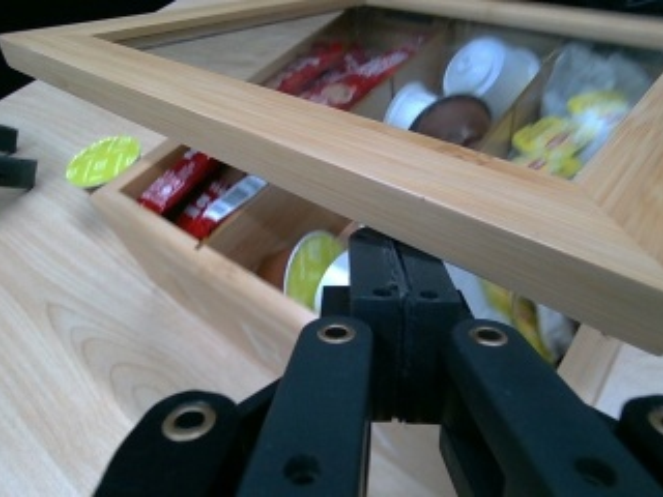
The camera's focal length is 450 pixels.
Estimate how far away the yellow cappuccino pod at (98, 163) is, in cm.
29.8
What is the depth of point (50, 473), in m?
0.211
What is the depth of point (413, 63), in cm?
25.5
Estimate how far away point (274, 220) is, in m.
0.213
